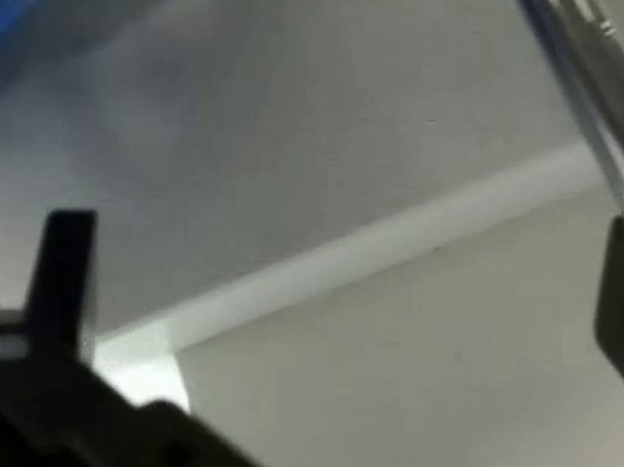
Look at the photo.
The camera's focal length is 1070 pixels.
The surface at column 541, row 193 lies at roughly 22.2cm from the camera.
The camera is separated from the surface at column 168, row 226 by 21.9cm.
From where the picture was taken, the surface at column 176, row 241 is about 21.7cm away.
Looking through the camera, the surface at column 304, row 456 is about 22.1cm away.
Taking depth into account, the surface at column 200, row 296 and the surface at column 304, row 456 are 3.8cm apart.
